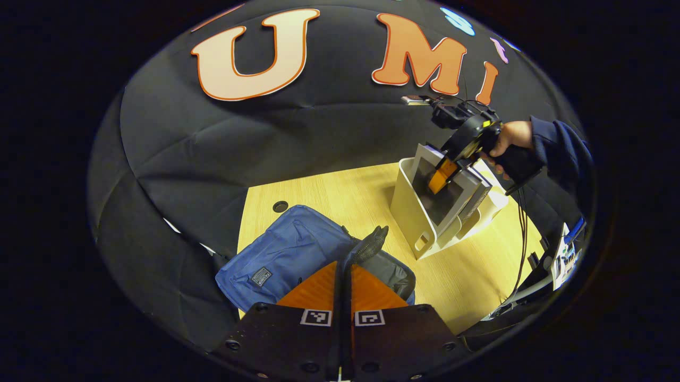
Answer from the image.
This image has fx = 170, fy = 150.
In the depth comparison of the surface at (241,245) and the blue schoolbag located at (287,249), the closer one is the blue schoolbag located at (287,249).
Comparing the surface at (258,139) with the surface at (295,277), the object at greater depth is the surface at (258,139).
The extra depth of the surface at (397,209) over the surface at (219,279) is 23 cm.
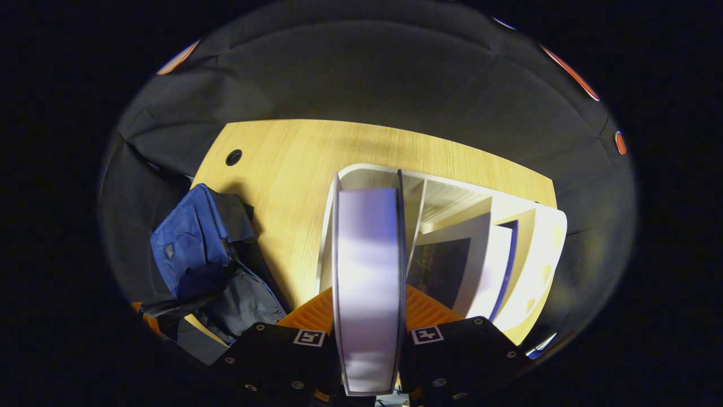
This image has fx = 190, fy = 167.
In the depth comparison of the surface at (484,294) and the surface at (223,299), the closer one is the surface at (484,294).
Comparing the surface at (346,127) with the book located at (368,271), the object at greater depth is the surface at (346,127).
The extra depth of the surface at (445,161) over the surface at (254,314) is 12 cm.
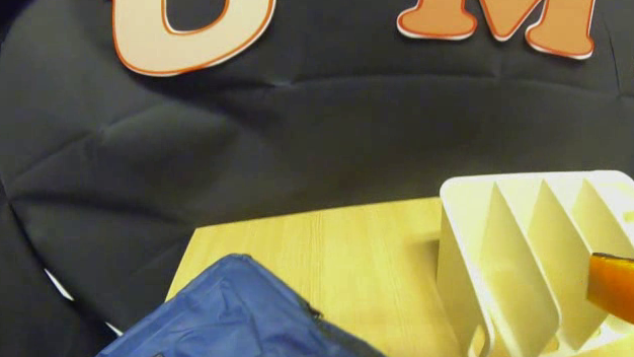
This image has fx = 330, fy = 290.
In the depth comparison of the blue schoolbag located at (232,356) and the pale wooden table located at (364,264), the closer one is the blue schoolbag.
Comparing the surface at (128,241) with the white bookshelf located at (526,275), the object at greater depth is the surface at (128,241).
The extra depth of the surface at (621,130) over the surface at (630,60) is 12 cm.
